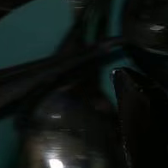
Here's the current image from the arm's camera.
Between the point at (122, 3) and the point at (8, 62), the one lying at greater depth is the point at (122, 3).
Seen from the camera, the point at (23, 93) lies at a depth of 16.0cm.
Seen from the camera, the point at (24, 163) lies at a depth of 14.7cm.
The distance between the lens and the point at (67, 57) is 17.5cm.
